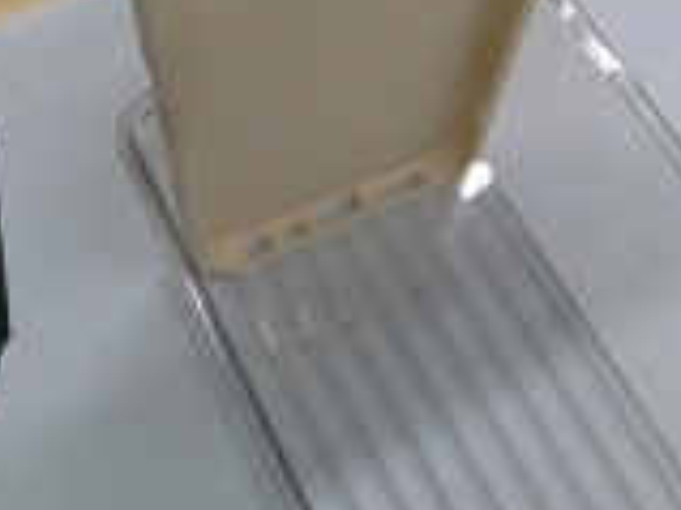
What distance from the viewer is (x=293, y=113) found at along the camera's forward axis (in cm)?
20.0

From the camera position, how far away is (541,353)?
23.7 centimetres

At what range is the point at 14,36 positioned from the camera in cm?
26.6

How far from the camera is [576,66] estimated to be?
0.899ft

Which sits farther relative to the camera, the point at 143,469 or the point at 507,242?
the point at 507,242

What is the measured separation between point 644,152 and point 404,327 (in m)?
0.089

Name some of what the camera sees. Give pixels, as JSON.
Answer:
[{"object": "clear ribbed tray", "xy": [507, 486]}]

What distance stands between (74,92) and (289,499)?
0.418 feet

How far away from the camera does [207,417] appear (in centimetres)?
22.4

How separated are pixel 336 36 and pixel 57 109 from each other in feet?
0.357

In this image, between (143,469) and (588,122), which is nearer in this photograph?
(143,469)

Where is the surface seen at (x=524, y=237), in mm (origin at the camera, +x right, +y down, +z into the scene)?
(48, -5, 249)

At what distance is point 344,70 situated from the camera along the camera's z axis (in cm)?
19.5

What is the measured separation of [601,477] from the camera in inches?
8.93

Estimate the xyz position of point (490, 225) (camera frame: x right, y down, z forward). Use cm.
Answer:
(4.0, -0.8, 25.0)

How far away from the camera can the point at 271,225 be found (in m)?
0.243

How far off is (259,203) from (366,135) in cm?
3.2

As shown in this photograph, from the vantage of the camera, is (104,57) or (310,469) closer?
(310,469)
